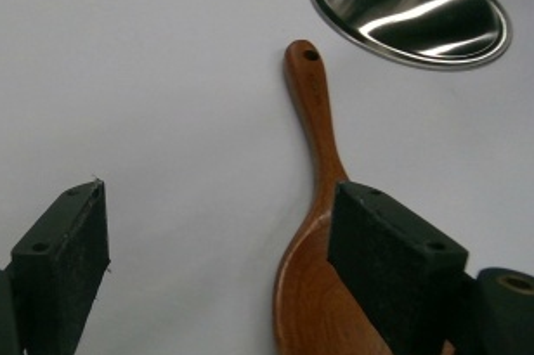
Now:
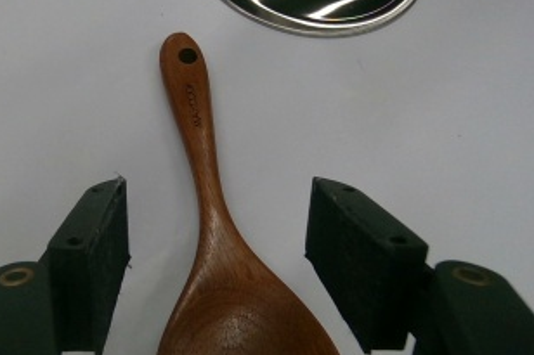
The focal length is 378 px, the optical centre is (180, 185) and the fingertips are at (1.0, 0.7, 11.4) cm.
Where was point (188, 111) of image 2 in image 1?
[311, 93]
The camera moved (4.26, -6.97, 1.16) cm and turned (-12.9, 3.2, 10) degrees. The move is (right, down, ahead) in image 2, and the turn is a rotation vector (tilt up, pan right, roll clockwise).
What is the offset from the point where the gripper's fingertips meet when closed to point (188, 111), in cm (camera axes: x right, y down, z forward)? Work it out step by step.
Match in image 1: (311, 93)
Lens distortion: small
Without the rotation = (311, 93) rotated by (12.9, -3.2, -10) degrees = (272, -23)
Disparity in y = -23 - 111 = -134 px
Pixels from centre = -23 - 185 = -208 px
Depth = (focal length * move down - pixels from centre * move ahead) / disparity = (378 * (-6.97) - (-208) * 1.16) / (-134) = (-2634.66 - (-241.28)) / (-134) = -2393.38 / (-134) = 17.9 cm
Right of the camera = (x - centre x) * depth / focal length = (188 - 180) * 17.9 / 378 = 0.4 cm
Down from the camera = (y - centre y) * depth / focal length = (111 - 185) * 17.9 / 378 = -3.5 cm
Offset = (right, down, depth) - fingertips = (0.4, -3.5, 17.9) - (1.0, 0.7, 11.4) = (-0.6, -4.2, 6.5) cm
Is that point where the fingertips would close? no
